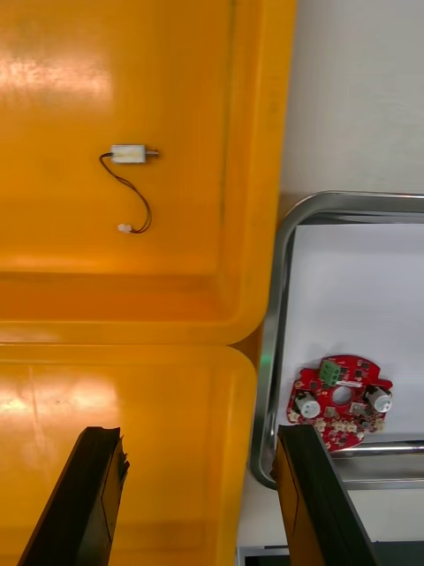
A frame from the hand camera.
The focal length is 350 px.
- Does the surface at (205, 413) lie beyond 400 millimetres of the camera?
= no
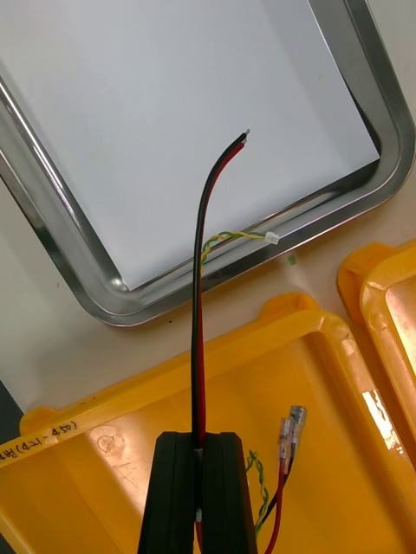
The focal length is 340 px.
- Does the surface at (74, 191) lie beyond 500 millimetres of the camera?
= no
